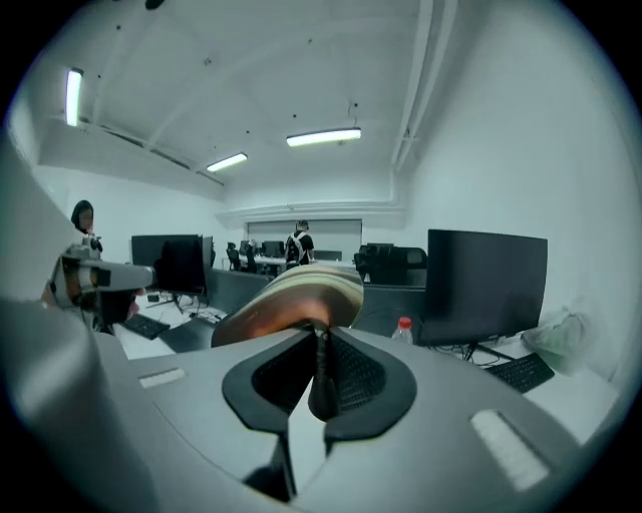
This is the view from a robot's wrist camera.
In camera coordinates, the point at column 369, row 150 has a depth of 281.3 cm.
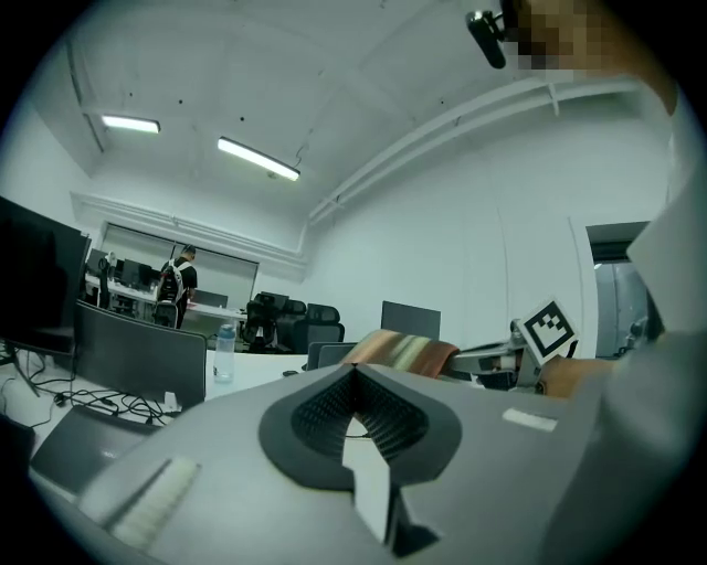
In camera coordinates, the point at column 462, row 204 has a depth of 125.4 cm.
